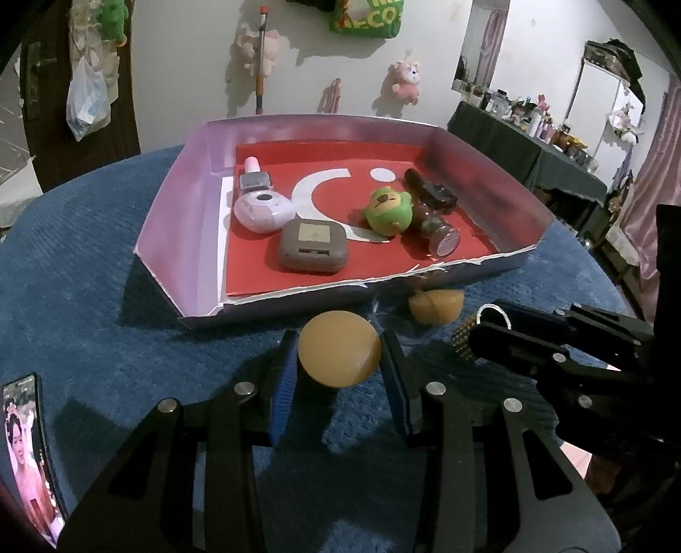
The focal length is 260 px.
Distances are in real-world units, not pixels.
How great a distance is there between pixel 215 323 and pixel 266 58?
119.3cm

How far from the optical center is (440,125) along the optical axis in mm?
1346

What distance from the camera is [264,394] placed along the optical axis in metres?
0.07

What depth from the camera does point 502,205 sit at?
244 millimetres

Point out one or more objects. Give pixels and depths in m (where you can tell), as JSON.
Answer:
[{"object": "orange ball", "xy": [338, 354], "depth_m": 0.109}, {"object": "box", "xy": [178, 251], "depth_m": 0.146}, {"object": "blue tabletop", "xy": [85, 306]}, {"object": "green toy", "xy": [388, 212], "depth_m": 0.206}, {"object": "grey case", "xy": [313, 246], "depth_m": 0.175}]

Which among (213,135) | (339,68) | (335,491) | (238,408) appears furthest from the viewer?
(339,68)

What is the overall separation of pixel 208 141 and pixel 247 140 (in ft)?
0.15

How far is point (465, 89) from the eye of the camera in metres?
1.17

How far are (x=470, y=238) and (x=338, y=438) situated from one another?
0.22m

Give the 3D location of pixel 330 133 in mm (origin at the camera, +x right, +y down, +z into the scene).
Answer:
(-10, -169, 288)

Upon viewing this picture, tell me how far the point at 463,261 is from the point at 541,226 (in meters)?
0.13

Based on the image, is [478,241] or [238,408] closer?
[238,408]

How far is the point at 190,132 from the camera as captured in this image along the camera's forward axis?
3.476 ft

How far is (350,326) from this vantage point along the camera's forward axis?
11.7 centimetres

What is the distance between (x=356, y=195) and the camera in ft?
0.89

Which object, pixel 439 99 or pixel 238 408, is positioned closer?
pixel 238 408

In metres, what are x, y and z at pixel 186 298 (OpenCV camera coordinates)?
(-0.092, 0.016, 0.139)

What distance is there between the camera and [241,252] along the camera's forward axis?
0.19 m
